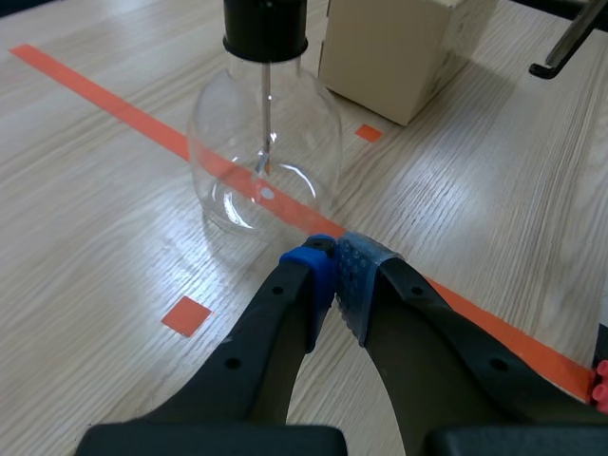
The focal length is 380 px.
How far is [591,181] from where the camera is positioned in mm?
319

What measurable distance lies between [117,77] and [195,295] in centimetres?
24.3

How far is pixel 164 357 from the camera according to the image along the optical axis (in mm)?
197

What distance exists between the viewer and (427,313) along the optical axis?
0.265ft

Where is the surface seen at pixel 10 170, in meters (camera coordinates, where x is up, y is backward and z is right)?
(0.047, -0.262, -0.211)

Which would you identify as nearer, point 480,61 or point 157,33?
point 157,33

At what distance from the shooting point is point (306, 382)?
0.197 metres

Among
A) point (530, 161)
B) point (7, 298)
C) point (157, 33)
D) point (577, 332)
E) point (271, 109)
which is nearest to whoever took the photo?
point (271, 109)

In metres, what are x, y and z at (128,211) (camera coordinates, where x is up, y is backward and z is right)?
(0.017, -0.252, -0.121)

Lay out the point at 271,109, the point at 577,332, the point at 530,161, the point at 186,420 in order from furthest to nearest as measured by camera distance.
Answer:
the point at 530,161 → the point at 577,332 → the point at 271,109 → the point at 186,420

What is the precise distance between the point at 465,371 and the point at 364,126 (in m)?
0.293

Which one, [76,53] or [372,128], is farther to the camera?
[76,53]

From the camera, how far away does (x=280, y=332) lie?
3.06 inches

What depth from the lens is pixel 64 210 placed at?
247 mm

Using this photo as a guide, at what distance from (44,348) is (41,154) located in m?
0.156

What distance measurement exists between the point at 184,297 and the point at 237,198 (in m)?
0.066

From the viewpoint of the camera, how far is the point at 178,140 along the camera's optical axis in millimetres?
298

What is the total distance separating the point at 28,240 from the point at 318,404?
20.3 cm

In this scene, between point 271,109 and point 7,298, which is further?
point 7,298

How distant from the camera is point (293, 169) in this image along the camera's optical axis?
21.1 cm

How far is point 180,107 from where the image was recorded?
323 millimetres

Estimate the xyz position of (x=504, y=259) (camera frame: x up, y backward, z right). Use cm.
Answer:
(-1.7, -25.9, 13.8)

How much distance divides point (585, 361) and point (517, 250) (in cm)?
8.0
